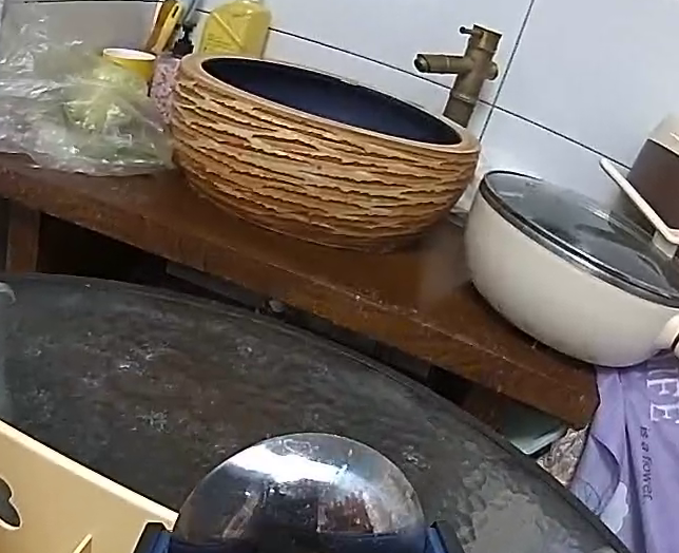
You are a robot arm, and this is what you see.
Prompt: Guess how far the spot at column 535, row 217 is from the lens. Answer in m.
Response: 0.646 meters.

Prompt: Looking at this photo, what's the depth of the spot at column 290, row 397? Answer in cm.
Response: 46.7 centimeters.

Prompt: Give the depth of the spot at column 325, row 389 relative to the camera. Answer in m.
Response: 0.488 meters.

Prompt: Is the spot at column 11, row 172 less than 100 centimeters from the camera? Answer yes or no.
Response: Yes.

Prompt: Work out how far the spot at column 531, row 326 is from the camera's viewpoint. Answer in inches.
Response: 25.7 inches.

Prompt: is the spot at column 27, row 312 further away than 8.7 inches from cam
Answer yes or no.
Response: Yes.

